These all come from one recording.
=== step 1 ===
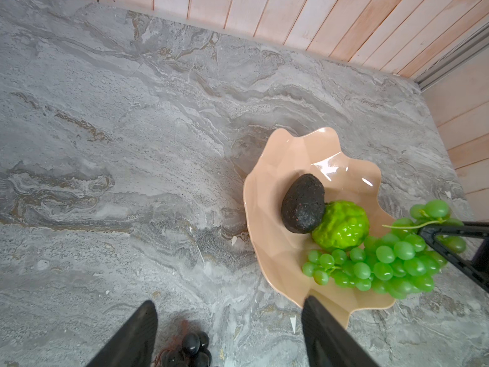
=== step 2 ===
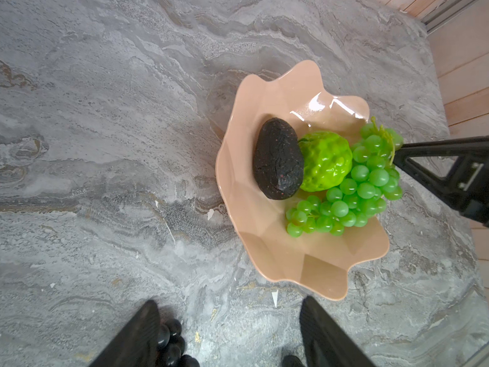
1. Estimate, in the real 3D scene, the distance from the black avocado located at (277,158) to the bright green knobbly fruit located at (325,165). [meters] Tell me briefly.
That's roughly 0.055 meters.
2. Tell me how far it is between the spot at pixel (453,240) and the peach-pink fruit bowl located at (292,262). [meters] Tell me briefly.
~0.456 meters
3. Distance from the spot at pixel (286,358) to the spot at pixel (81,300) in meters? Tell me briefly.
Around 0.241 meters, point to point.
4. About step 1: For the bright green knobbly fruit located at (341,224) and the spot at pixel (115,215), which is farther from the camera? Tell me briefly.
The bright green knobbly fruit located at (341,224) is deeper.
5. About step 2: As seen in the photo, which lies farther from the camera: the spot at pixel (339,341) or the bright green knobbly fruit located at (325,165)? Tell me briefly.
The bright green knobbly fruit located at (325,165) is more distant.
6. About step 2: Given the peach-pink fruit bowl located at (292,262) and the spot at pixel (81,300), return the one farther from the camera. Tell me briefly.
The more distant is the peach-pink fruit bowl located at (292,262).
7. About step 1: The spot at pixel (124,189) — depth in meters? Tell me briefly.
Looks like 0.259 meters.
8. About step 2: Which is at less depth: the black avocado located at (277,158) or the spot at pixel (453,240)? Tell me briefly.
The black avocado located at (277,158) is the nearer one.
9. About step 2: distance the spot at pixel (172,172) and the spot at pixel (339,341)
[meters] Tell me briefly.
roughly 0.211 meters
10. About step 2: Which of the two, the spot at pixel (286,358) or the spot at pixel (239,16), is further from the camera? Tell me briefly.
The spot at pixel (239,16), it's more distant.
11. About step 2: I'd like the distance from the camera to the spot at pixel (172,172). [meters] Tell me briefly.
It's roughly 0.237 meters from the lens.
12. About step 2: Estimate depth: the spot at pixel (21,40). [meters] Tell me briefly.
Around 0.192 meters.
